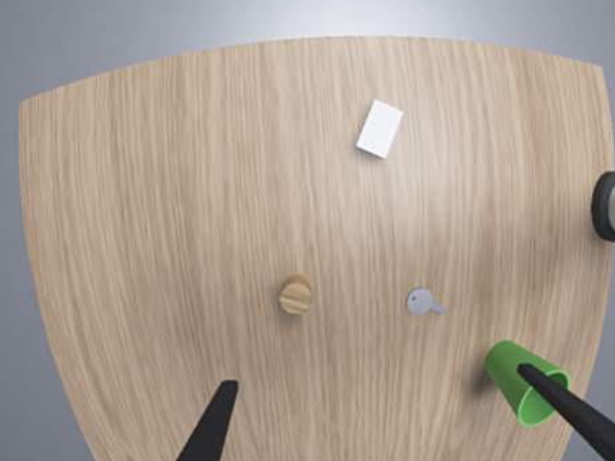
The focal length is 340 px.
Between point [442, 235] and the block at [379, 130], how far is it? 11.9 centimetres.
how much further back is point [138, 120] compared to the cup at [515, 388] 4.0 centimetres.
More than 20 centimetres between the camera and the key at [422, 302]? Yes.
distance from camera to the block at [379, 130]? 28.6 centimetres.
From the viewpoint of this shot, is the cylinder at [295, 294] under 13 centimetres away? No.
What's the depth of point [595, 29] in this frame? 88.3 centimetres.
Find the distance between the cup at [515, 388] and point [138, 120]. 44.9 centimetres.
